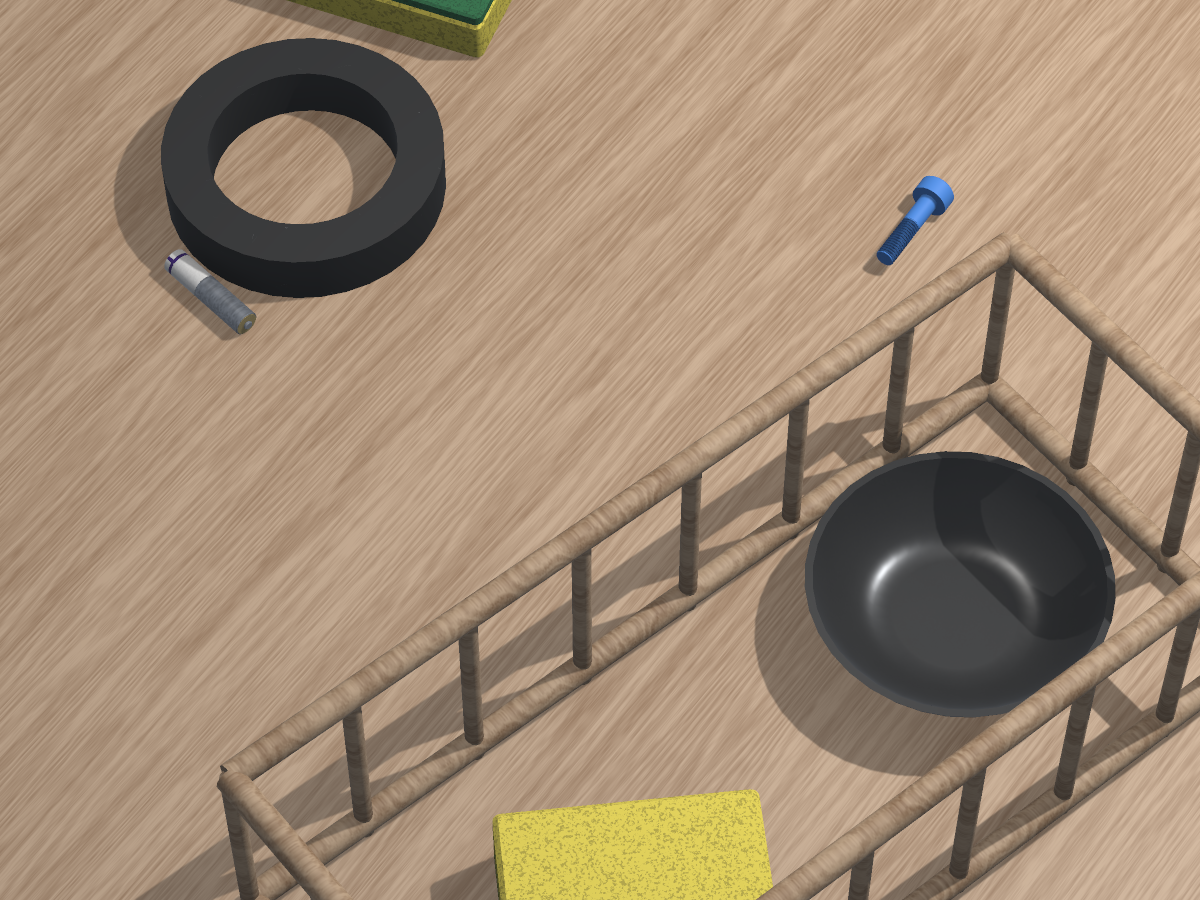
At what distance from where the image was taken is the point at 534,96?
1555 mm

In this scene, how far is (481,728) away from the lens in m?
1.37

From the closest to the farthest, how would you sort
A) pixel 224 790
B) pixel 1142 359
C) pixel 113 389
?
pixel 224 790 < pixel 1142 359 < pixel 113 389

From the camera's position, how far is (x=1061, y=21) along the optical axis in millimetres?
1576

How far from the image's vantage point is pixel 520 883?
132.1cm

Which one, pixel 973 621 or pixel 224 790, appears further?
pixel 973 621

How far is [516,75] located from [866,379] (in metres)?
0.21

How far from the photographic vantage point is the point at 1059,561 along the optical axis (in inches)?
55.77

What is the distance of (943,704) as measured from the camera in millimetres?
1381

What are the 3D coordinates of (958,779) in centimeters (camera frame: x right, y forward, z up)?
(12.0, 126.6, -11.0)

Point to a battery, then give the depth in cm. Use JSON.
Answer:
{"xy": [210, 291], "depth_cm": 148.8}

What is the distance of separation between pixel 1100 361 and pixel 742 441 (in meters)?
0.14

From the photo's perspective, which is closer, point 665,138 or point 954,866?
point 954,866

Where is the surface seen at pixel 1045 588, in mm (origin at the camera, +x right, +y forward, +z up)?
(167, 1417, -52)

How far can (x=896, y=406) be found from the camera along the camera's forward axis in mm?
1418

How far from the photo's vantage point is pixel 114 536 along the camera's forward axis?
4.717ft

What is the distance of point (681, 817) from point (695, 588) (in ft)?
0.35

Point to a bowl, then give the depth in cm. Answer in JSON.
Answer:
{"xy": [958, 582], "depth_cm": 142.2}

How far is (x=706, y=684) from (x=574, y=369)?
0.15 meters
